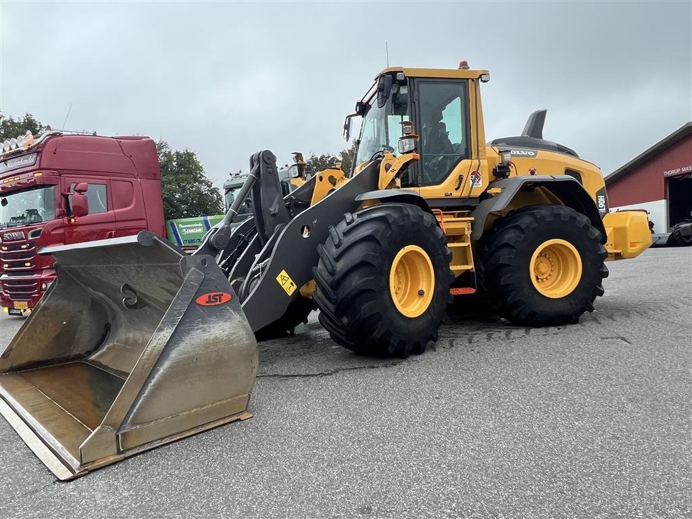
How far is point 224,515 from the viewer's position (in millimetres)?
1971

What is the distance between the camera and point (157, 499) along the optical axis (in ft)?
6.91

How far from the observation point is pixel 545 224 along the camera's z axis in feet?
16.6

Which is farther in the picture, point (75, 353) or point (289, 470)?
point (75, 353)

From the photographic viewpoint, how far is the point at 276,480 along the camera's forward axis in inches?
87.4

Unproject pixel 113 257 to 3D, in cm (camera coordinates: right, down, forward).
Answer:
(-161, -1, 331)

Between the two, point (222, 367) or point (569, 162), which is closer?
point (222, 367)

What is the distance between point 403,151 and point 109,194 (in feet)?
20.4

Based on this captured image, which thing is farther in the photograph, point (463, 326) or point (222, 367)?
point (463, 326)

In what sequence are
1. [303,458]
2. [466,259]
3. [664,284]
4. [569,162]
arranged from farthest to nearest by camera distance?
[664,284] → [569,162] → [466,259] → [303,458]

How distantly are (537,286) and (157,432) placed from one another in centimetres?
400

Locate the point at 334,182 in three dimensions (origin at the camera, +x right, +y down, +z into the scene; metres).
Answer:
(-0.12, -0.84, 5.17)

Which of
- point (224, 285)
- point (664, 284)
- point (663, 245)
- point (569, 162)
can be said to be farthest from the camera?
point (663, 245)

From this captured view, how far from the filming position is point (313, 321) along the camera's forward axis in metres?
6.65

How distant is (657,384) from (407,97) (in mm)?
3390

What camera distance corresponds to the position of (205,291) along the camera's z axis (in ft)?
9.02

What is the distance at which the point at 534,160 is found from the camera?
235 inches

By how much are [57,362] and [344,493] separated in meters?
2.93

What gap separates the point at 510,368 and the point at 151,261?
2741 millimetres

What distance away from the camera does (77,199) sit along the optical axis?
7.52 meters

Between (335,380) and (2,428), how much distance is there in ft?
7.11

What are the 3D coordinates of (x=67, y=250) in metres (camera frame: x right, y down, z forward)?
(-2.08, -0.07, 3.56)

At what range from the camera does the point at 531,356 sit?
4031 mm
